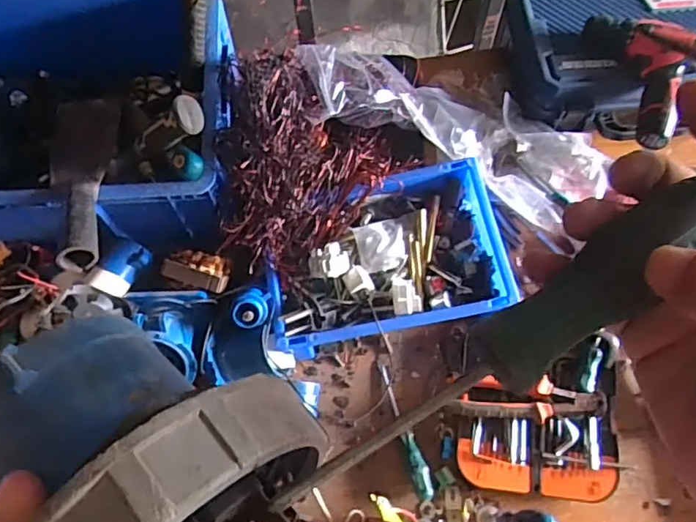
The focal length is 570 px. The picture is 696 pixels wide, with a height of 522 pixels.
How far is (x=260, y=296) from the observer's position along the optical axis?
2.372 feet

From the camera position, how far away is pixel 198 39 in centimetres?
72.5

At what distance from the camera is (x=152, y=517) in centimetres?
15.0

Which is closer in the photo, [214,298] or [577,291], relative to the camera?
[577,291]

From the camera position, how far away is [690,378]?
7.85 inches

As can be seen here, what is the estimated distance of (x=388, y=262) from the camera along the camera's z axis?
758 millimetres

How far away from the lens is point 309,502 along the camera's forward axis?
0.704 m

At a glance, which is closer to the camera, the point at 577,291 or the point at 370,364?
the point at 577,291

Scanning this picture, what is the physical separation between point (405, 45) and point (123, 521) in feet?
4.405

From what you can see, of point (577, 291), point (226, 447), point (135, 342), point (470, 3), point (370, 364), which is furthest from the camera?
point (470, 3)

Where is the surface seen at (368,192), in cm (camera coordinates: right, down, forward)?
(2.8, -9.1, 75.2)

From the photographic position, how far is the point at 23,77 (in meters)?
0.912

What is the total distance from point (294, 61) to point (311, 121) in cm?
9.1

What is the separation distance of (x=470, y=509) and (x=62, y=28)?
0.903m

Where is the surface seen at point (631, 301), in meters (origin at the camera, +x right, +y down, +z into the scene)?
(0.096, 0.014, 0.188)

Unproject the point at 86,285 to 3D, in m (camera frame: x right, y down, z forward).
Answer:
(-0.311, 0.029, 0.708)

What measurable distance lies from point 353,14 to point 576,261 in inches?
46.82

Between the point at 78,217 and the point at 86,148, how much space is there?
5.56 inches

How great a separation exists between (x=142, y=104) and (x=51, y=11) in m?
0.171

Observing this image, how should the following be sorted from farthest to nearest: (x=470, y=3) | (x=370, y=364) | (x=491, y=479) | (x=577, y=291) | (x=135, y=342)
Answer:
1. (x=470, y=3)
2. (x=370, y=364)
3. (x=491, y=479)
4. (x=135, y=342)
5. (x=577, y=291)

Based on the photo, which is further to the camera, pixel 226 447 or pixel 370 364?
pixel 370 364

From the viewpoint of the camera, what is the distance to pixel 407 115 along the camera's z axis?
83.6cm

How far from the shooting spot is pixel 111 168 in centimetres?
81.5
